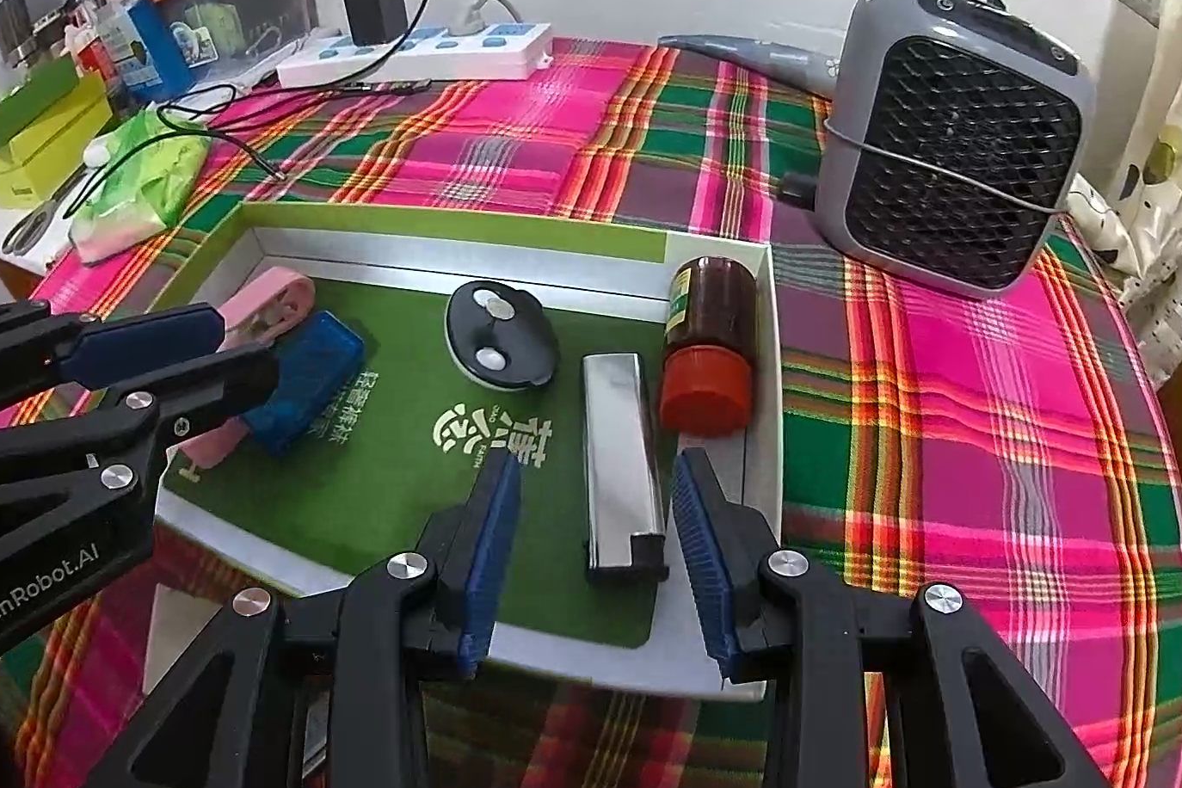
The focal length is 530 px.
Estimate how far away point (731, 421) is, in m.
0.15
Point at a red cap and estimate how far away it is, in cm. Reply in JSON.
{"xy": [705, 394], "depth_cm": 15.0}
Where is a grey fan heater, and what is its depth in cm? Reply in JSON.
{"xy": [955, 132], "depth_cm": 15.8}
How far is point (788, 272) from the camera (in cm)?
22.2
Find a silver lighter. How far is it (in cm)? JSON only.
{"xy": [621, 464], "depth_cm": 15.3}
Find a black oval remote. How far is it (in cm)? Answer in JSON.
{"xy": [496, 334], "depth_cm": 17.4}
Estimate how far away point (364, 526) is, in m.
0.15
